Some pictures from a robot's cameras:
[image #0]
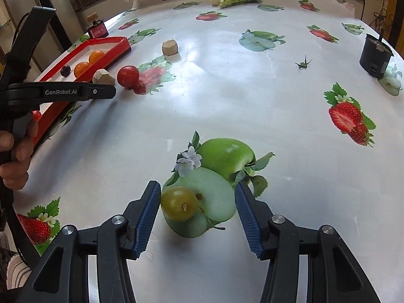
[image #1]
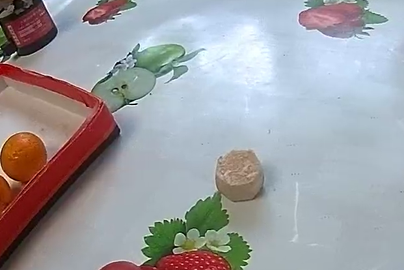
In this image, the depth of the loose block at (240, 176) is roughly 20.5 cm.
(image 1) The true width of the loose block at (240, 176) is 2.5 cm.
